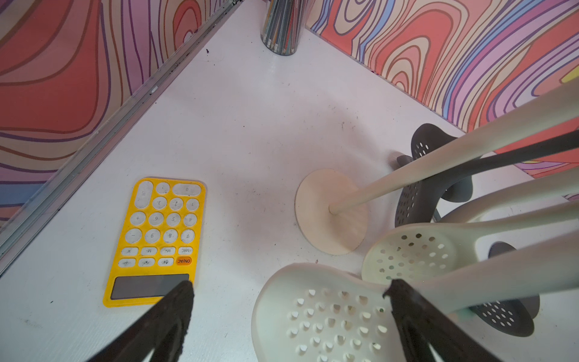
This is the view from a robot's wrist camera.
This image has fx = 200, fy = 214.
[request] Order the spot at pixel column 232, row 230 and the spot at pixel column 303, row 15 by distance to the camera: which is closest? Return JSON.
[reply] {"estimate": "spot at pixel column 232, row 230"}
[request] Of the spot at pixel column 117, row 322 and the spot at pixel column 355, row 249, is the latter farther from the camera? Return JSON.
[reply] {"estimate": true}
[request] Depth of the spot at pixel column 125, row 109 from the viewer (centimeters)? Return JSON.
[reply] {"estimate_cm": 32.8}
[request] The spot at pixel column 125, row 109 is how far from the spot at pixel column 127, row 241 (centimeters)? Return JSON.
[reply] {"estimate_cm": 21.2}
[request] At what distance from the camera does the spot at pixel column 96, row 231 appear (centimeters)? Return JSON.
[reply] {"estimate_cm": 23.5}
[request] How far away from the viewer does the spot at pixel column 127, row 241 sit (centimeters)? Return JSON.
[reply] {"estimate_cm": 23.4}
